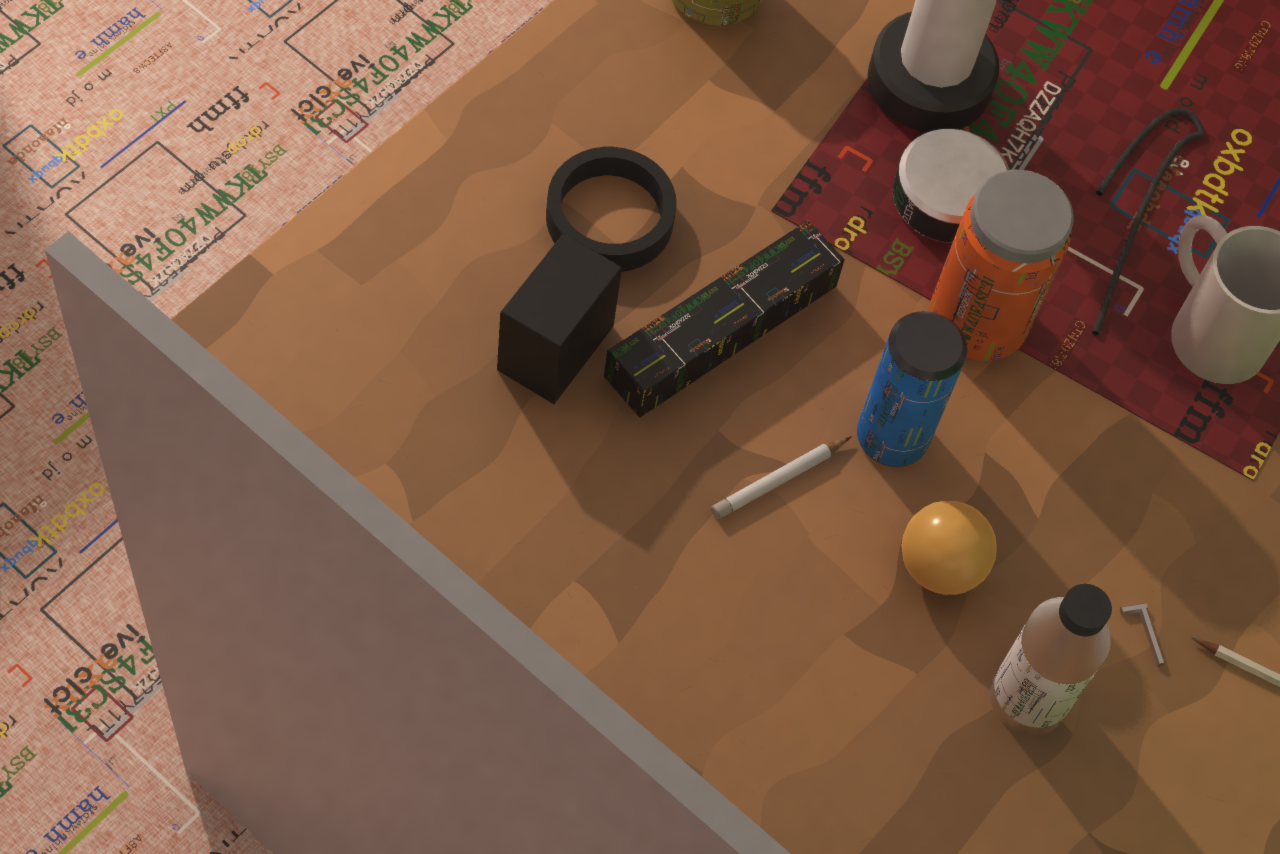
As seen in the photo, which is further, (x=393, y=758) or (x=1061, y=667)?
(x=393, y=758)

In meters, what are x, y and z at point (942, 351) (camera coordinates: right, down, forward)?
(0.200, -0.050, 1.511)

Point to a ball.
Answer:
(949, 547)

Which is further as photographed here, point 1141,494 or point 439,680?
point 1141,494

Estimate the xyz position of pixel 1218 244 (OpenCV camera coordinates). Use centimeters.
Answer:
(40.8, -12.9, 160.9)

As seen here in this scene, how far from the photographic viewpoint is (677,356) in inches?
63.05

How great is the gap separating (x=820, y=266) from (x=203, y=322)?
1.456ft

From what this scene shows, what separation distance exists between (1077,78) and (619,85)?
36.2 centimetres

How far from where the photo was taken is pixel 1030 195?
5.111 ft

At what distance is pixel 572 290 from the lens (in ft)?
5.149

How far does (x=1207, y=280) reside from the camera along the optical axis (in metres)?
1.611

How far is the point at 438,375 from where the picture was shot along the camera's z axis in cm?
162.3

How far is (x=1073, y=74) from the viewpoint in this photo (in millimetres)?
1796

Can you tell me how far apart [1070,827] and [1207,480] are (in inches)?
11.37

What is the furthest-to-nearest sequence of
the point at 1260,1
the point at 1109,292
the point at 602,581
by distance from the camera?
1. the point at 1260,1
2. the point at 1109,292
3. the point at 602,581

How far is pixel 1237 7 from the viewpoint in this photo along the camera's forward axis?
6.044 feet

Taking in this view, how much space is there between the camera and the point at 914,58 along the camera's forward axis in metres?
1.722

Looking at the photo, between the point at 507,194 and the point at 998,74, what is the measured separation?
1.278 feet
